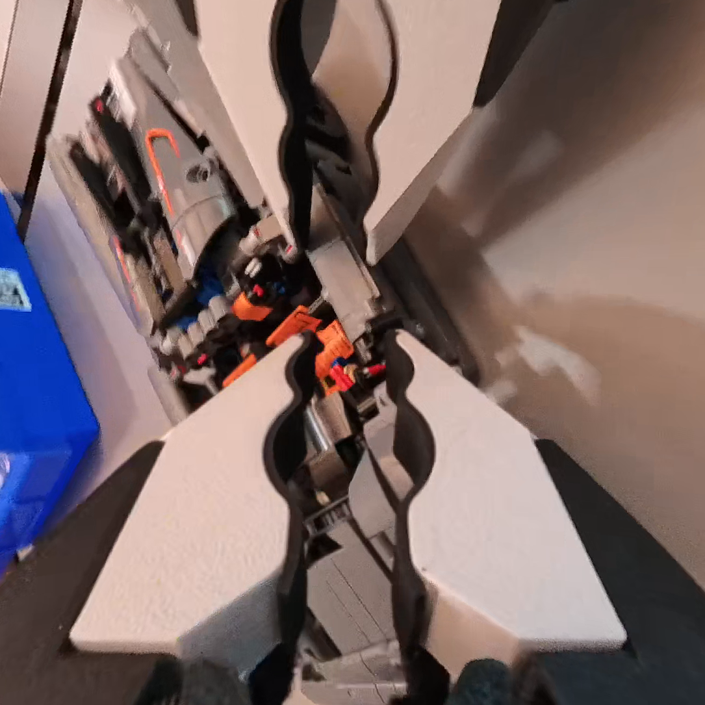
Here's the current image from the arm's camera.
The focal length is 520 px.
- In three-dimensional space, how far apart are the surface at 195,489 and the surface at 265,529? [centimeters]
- 1.5 cm
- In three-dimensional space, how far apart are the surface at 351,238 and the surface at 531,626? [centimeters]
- 13.5 cm
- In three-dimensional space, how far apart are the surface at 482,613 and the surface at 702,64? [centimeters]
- 16.6 cm
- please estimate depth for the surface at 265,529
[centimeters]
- 7.5 cm
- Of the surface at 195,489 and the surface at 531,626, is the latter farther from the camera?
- no
